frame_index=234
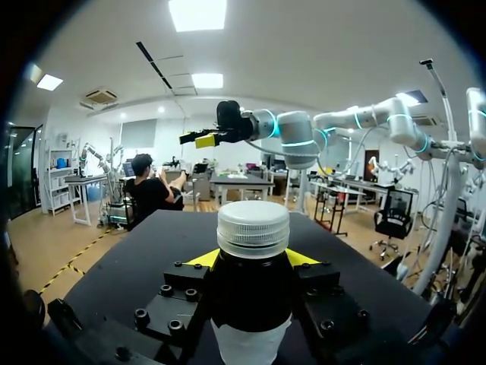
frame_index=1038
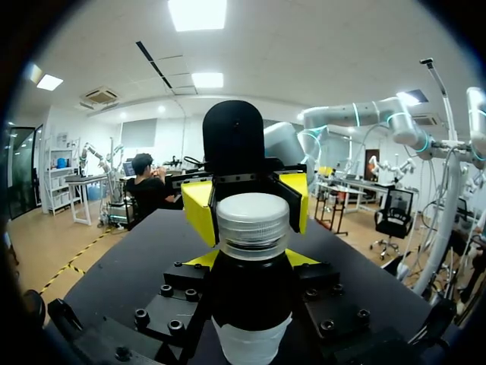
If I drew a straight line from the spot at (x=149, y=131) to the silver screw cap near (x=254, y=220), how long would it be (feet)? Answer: 16.4 ft
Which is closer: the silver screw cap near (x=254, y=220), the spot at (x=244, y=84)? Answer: The silver screw cap near (x=254, y=220)
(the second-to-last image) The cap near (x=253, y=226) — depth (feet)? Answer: 0.3 ft
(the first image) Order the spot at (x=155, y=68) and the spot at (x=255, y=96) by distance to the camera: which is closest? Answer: The spot at (x=155, y=68)
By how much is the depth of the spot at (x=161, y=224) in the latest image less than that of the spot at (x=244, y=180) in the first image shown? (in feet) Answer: 4.1 ft
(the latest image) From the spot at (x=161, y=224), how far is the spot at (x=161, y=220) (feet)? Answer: 0.1 ft
